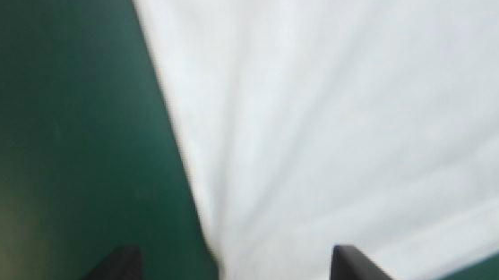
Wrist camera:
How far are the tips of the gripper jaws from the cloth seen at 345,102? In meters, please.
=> about 0.136 meters
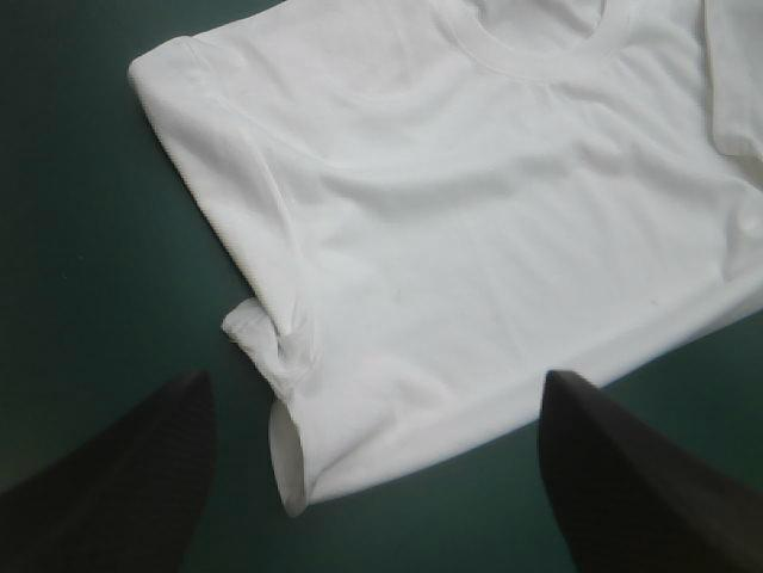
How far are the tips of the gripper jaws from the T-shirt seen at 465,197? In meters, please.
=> about 0.279 meters
